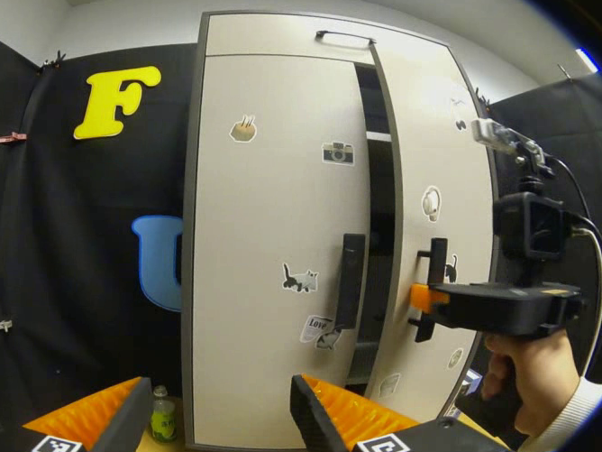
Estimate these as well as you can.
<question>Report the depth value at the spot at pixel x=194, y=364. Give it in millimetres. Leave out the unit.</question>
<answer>387</answer>
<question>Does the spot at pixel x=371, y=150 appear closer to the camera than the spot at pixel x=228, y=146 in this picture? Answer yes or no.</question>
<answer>No.</answer>
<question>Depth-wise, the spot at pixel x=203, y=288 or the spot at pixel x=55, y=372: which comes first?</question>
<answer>spot at pixel x=203, y=288</answer>
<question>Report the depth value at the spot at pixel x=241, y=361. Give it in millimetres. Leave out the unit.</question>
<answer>399</answer>
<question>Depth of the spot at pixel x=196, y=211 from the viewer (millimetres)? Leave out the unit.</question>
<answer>389</answer>
